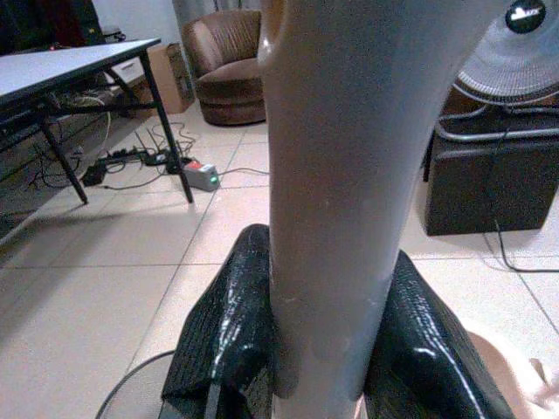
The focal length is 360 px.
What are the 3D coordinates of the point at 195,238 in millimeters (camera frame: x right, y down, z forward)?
(-312, 102, 1260)

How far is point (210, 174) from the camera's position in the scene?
1.49 metres

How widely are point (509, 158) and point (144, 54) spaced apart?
3.706 ft

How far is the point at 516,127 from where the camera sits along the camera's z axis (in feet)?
3.36

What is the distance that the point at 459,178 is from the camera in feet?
3.32

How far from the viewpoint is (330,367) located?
0.06m

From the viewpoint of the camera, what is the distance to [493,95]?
38.74 inches

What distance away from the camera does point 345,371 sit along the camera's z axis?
6.5 centimetres

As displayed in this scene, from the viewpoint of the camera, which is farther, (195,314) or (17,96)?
(17,96)

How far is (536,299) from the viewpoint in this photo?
897 mm

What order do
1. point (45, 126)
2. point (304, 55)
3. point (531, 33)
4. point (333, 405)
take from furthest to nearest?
point (45, 126)
point (531, 33)
point (333, 405)
point (304, 55)

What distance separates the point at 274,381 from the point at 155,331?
98.7 cm

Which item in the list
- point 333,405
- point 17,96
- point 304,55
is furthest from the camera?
point 17,96

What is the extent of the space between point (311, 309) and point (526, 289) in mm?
1090

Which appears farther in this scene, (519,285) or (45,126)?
(45,126)

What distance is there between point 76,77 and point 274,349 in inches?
38.28

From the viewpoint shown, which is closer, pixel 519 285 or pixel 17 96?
pixel 17 96

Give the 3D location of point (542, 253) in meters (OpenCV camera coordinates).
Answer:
(0.742, 0.125, 1.013)

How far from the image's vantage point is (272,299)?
6.4 cm

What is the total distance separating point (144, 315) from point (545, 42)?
1.29 m

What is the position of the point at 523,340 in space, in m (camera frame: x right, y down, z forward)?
(0.556, 0.303, 0.821)

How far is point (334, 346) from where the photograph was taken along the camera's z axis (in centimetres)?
6.1

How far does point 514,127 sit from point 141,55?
114.9 cm
